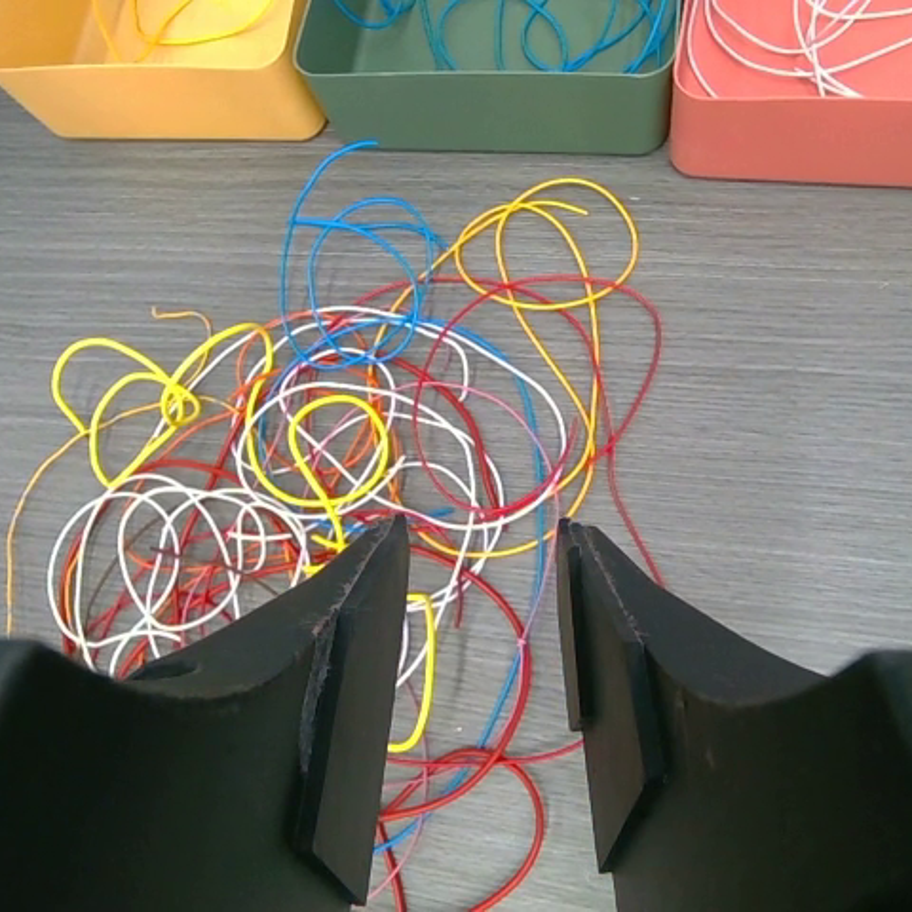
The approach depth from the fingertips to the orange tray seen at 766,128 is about 0.237 m.
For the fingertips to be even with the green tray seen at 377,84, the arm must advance 0.276 m.
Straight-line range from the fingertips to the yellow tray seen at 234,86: 0.331 m.
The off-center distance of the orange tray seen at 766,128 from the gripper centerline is 0.120 m right.
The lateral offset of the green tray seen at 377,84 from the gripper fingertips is 0.055 m left.
